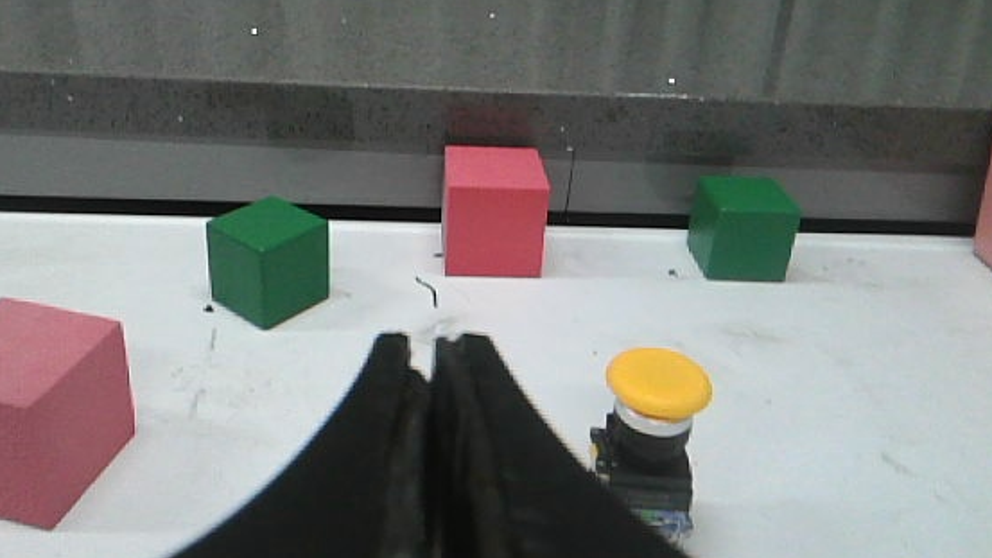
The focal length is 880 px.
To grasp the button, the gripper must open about 37 mm.
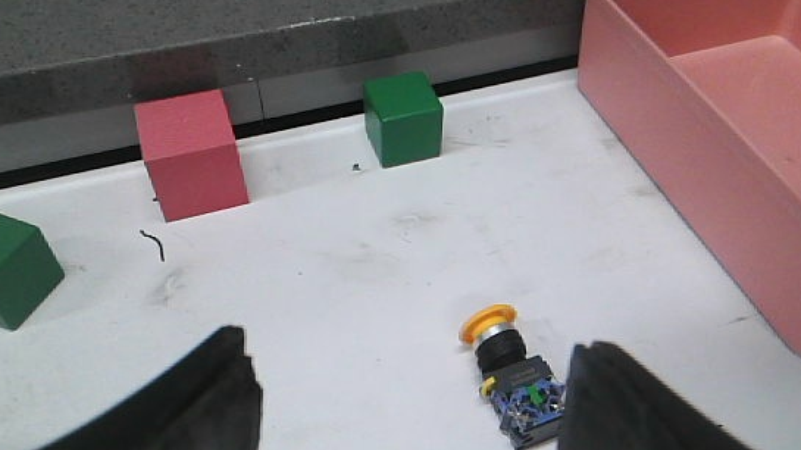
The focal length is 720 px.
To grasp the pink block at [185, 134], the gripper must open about 57 mm.
